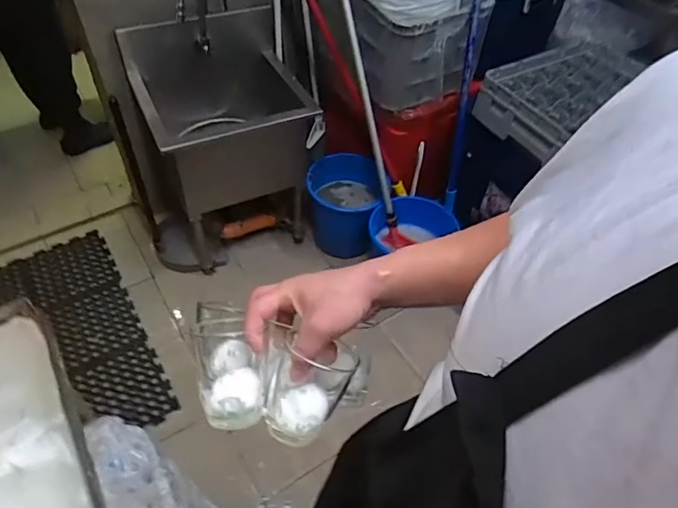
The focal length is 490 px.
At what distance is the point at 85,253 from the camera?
1879 mm

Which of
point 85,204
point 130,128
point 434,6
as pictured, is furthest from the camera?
point 85,204

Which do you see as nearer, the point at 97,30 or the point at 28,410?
the point at 28,410

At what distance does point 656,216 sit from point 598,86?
1.506 m

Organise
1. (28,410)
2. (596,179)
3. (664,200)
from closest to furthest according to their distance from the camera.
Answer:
1. (664,200)
2. (596,179)
3. (28,410)

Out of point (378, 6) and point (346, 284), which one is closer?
point (346, 284)

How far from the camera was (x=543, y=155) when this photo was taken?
54.73 inches

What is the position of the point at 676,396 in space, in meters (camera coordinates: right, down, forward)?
(0.121, 0.051, 0.179)

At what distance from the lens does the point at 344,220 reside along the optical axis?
68.98 inches

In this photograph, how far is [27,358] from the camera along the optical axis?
0.644 m

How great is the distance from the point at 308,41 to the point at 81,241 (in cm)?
118.5

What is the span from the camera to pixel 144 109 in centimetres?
145.0

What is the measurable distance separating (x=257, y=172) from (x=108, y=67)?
57.6cm

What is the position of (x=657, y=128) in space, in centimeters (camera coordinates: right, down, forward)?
(14.9, -5.9, 23.4)

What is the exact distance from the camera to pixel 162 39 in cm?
149.4

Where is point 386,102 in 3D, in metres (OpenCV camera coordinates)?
(0.152, -0.491, 1.586)

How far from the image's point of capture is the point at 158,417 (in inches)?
58.32

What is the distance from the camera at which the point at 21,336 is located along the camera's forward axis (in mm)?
663

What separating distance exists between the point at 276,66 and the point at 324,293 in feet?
4.203

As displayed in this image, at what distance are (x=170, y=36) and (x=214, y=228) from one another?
65.8 centimetres

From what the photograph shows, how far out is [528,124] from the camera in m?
1.376

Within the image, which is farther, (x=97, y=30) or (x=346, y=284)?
(x=97, y=30)

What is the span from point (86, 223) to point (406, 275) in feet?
6.155
